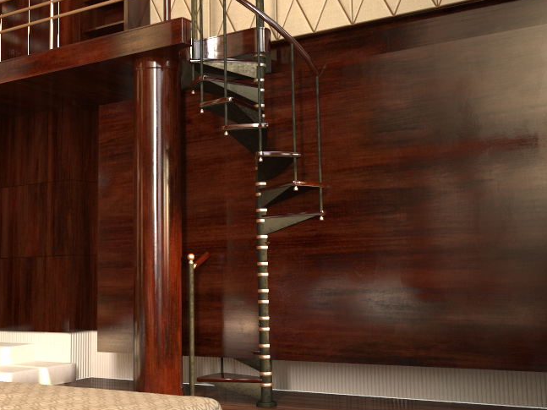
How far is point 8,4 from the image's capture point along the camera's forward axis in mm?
6344

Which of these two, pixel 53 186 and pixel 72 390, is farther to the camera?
pixel 53 186

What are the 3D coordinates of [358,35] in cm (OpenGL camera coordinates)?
(59, 119, -519)

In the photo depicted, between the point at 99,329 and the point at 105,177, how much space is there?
3.57 feet

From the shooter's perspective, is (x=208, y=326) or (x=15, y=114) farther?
(x=15, y=114)

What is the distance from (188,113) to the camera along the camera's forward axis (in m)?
5.08

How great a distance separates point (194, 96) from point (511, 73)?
212 centimetres

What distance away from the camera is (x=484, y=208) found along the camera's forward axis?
157 inches

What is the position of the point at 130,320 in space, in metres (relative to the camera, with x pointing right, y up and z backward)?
(-0.99, -0.80, -5.23)

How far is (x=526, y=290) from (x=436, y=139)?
0.94m

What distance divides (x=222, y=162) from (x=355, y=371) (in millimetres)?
1622

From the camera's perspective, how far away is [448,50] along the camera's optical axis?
415 centimetres

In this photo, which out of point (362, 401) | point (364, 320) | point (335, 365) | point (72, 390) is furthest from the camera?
point (335, 365)

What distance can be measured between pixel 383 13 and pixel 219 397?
2.78m

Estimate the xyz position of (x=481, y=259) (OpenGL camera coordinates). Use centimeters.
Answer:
(110, -29, -398)

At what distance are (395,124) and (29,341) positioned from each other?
369 centimetres

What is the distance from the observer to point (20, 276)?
6298mm

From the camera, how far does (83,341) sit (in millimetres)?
6111

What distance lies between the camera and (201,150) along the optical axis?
197 inches

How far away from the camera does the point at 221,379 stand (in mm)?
4686

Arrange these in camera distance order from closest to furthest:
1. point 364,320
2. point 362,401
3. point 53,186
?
point 364,320
point 362,401
point 53,186

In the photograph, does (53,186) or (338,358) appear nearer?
(338,358)

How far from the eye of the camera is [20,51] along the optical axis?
6.22m
